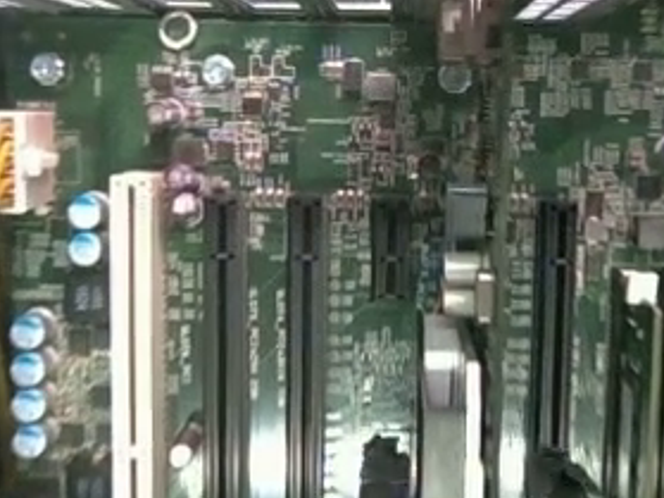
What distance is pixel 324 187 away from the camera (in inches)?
9.23

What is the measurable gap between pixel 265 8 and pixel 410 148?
0.161 feet

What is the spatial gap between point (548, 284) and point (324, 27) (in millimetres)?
84

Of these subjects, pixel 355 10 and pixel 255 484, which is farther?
pixel 255 484

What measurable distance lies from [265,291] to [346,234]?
0.025 meters

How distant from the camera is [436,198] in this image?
23.3cm

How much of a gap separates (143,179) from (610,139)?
11.4 centimetres

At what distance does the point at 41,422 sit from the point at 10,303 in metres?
0.031

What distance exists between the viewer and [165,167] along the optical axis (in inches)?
9.27

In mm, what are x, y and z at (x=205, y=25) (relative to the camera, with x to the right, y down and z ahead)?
(-31, -55, 231)

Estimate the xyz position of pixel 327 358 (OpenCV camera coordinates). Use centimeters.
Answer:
(-0.1, 2.7, 24.0)

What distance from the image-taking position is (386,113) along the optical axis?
231 mm

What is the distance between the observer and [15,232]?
241 mm

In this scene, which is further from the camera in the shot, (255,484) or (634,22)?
(255,484)

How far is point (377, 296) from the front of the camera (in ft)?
0.772

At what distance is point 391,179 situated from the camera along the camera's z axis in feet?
0.765

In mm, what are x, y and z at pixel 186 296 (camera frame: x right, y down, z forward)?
(-36, 12, 240)

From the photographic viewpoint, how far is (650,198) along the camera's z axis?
228 mm

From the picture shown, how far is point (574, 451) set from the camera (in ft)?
0.780

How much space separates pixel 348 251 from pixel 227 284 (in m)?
0.031

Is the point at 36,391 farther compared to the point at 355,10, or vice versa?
the point at 36,391
